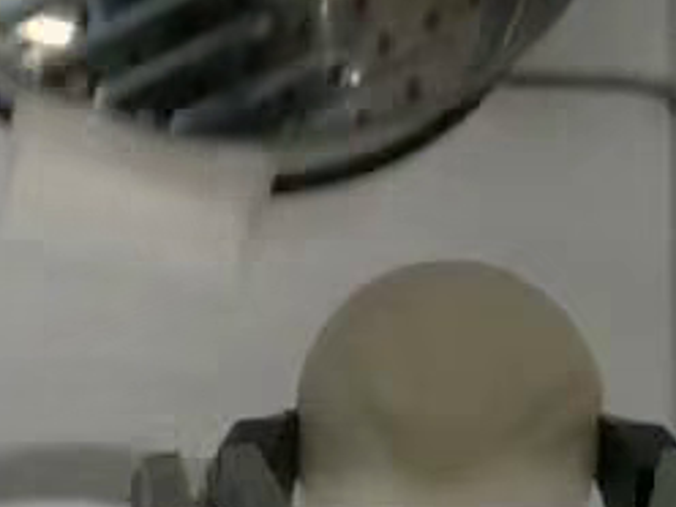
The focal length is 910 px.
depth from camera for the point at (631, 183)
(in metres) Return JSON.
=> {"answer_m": 0.559}
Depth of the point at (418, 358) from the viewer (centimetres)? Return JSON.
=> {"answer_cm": 22.6}
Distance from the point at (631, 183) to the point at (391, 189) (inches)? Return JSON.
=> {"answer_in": 6.2}
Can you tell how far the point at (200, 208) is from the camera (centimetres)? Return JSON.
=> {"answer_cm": 30.9}
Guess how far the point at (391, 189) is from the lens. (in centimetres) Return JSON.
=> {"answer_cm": 52.8}
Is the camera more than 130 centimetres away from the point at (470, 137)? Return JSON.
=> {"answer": false}
